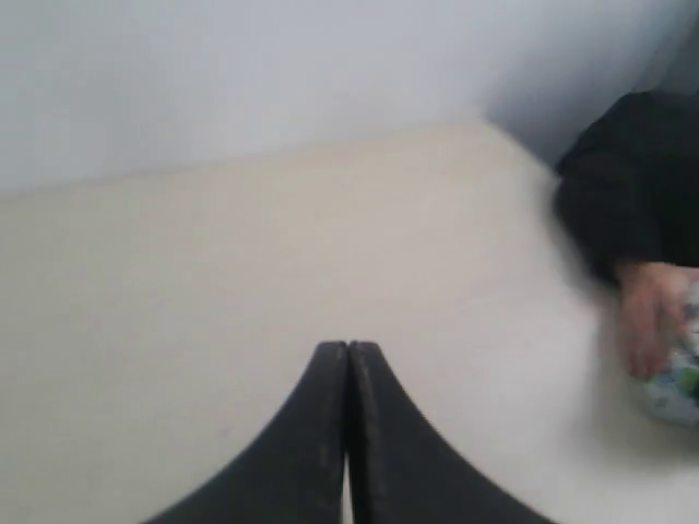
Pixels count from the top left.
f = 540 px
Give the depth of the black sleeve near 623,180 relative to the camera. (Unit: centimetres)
74.9 centimetres
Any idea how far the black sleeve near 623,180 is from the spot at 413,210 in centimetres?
28.9 centimetres
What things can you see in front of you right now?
A pale tabletop, a wall, a dark-sleeved arm and hand, a partly visible white and green object, and dark gripper jaws
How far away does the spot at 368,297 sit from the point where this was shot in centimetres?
64.7 centimetres
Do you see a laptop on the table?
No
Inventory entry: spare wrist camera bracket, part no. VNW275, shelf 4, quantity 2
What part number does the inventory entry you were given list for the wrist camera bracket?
VNW275
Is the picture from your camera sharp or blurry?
Blurry
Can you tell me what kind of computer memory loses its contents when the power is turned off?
Volatile memory, such as RAM
